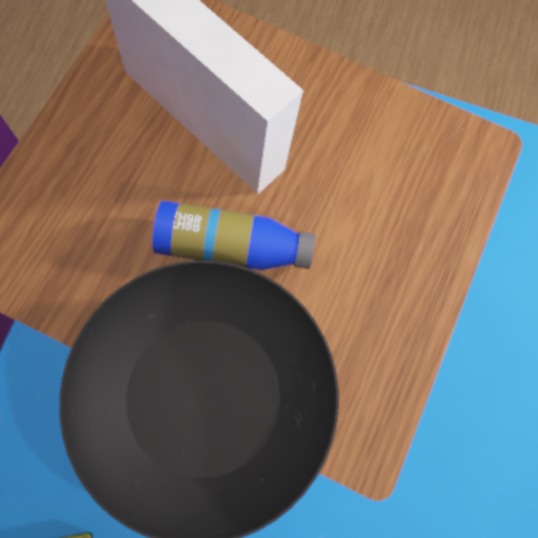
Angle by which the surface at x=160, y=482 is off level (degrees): 36
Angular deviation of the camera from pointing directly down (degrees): 17
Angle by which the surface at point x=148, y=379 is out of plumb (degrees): 90
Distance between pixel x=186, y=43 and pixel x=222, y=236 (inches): 5.6
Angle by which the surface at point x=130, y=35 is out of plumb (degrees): 0
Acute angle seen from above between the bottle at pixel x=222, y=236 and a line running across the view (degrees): 8
